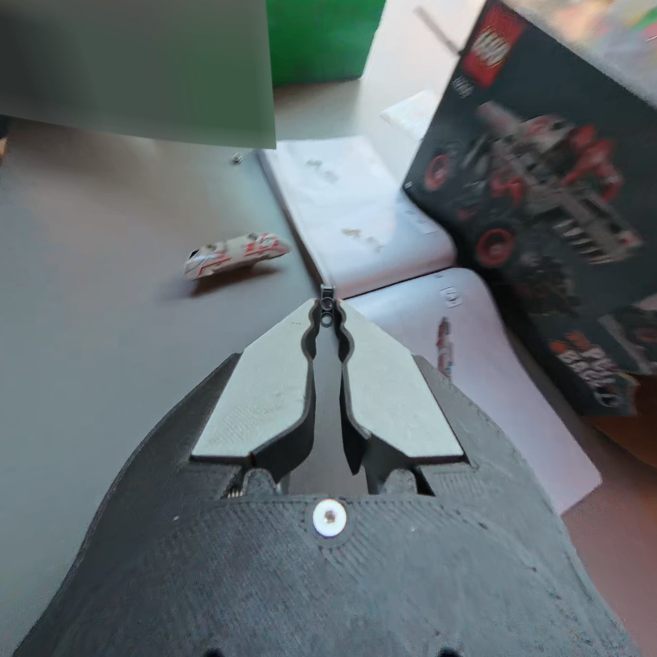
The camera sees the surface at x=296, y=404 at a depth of 7.7 centimetres.
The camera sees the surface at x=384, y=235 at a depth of 24.3 centimetres.
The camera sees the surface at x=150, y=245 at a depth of 21.8 centimetres.
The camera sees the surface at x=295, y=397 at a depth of 7.9 centimetres.
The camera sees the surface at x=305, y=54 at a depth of 32.4 centimetres.
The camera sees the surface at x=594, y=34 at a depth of 16.0 centimetres.
